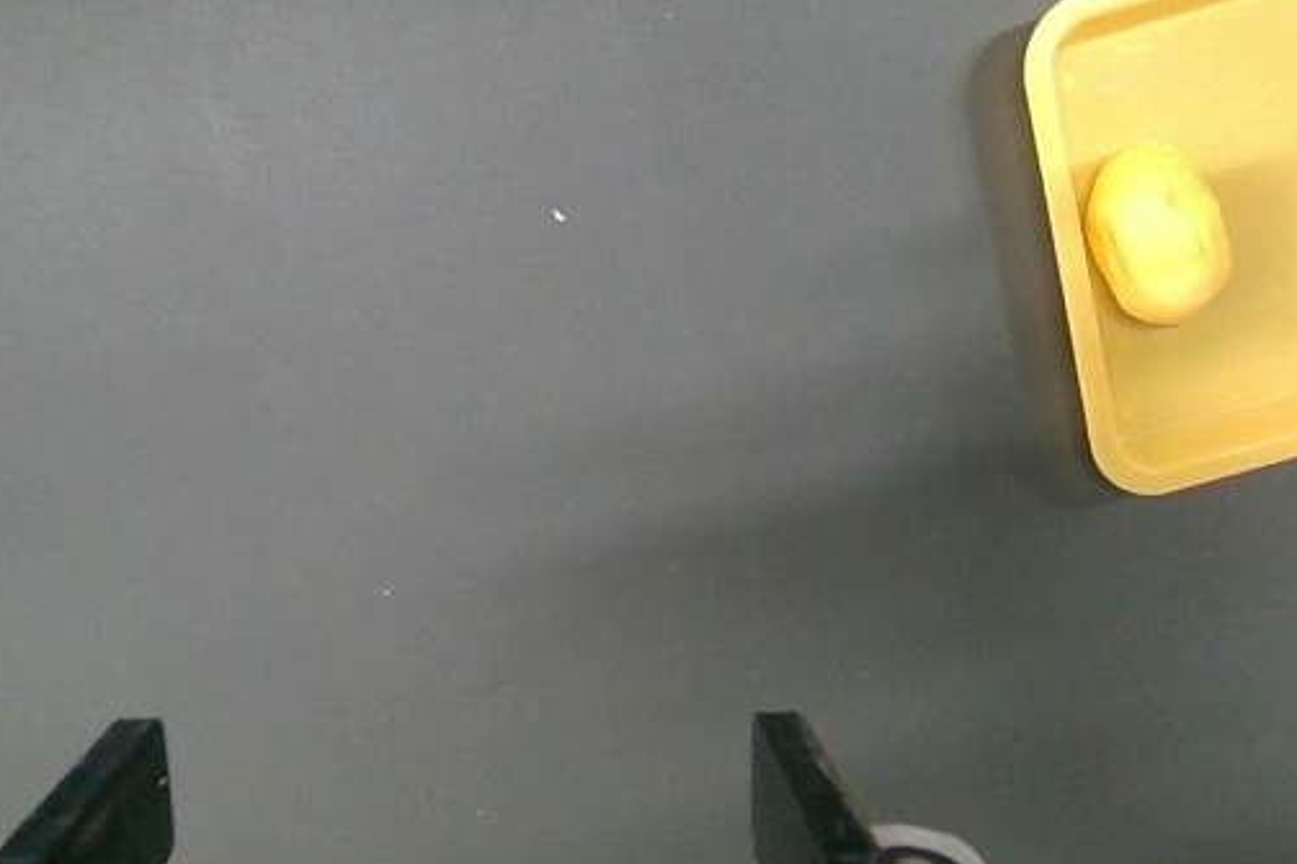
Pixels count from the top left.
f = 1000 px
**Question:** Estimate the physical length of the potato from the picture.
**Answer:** Around 9 cm.

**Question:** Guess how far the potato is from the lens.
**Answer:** Around 47 cm.

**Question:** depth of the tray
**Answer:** Around 51 cm.

